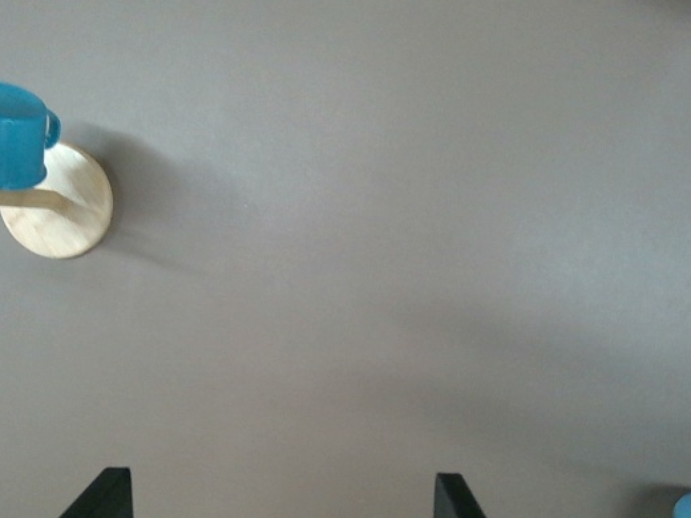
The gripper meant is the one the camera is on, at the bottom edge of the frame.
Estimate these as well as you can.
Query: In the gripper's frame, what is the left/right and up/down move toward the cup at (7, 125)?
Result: 25.0cm to the left and 19.1cm up
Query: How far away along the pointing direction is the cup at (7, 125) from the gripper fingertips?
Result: 28.2cm
